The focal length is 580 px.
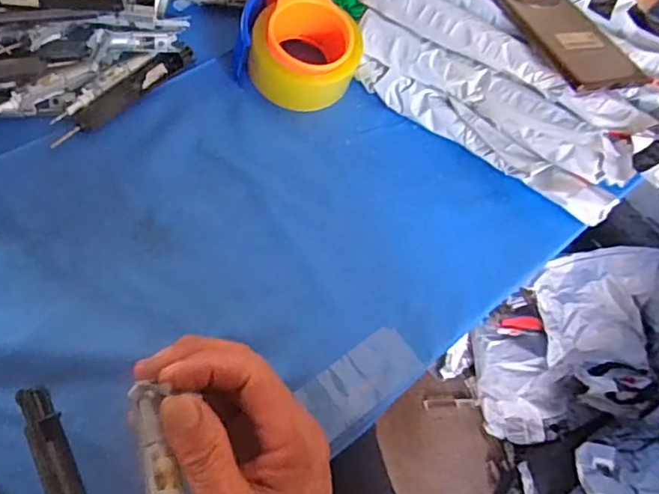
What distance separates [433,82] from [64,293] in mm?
381

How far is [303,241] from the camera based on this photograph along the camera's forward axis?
1.630 ft

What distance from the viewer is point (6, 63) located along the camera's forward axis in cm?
44.3

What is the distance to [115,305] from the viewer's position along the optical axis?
440 millimetres

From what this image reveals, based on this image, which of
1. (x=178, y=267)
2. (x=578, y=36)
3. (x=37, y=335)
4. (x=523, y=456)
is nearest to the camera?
(x=37, y=335)

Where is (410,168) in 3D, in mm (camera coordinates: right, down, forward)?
(70, -73, 554)

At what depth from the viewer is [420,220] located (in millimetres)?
529

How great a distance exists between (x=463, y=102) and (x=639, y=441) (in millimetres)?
718

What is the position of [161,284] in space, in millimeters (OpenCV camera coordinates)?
(-137, 31, 455)

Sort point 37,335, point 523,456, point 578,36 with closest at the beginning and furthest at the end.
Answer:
point 37,335 → point 578,36 → point 523,456

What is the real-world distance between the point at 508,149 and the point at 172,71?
0.320m

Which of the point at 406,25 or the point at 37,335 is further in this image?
the point at 406,25

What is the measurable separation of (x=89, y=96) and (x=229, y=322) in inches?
9.68

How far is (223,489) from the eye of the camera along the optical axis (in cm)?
26.5

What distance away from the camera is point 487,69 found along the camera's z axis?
1.794 ft

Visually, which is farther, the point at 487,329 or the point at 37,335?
the point at 487,329

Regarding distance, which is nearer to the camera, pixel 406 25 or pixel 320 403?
pixel 320 403

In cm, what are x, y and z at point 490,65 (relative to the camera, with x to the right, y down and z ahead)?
(13.9, -16.3, 54.4)

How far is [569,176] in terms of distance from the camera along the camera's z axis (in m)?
0.536

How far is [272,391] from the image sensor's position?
0.283 metres

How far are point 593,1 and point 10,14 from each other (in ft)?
1.779

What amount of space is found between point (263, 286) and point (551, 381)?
0.716 m

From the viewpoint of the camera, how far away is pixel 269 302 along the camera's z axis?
0.468 metres
